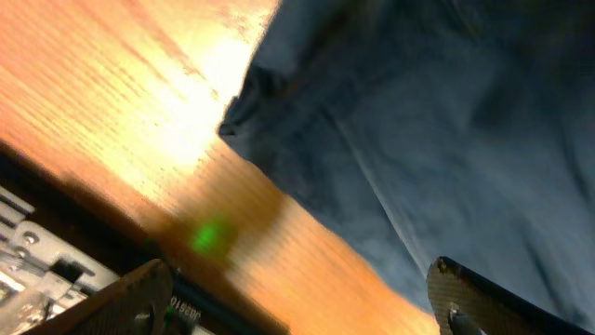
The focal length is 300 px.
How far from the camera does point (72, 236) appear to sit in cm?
18.9

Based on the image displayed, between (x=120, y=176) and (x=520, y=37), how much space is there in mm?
218

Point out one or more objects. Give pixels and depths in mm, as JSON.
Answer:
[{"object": "navy shorts", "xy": [446, 121], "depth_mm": 140}]

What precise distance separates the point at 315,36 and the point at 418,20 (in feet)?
0.139

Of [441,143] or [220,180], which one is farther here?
[220,180]

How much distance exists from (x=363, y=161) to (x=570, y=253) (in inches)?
5.08

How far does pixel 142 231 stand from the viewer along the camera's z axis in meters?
0.209

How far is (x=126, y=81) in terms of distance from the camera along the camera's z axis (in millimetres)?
153

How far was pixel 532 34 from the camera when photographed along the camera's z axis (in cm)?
11.8

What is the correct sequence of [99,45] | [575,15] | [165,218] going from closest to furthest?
[575,15] < [99,45] < [165,218]

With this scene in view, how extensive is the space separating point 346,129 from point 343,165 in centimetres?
2.0

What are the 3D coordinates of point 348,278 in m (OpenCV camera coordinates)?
(0.033, 0.075, 0.203)

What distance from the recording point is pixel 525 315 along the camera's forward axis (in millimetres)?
62

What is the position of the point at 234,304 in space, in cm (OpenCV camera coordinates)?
(-5.1, 10.8, 23.8)

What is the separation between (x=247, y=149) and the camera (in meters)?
0.163

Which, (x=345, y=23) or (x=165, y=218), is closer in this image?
(x=345, y=23)

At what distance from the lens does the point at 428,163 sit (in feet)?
0.498

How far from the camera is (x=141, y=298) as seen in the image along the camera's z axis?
79 millimetres
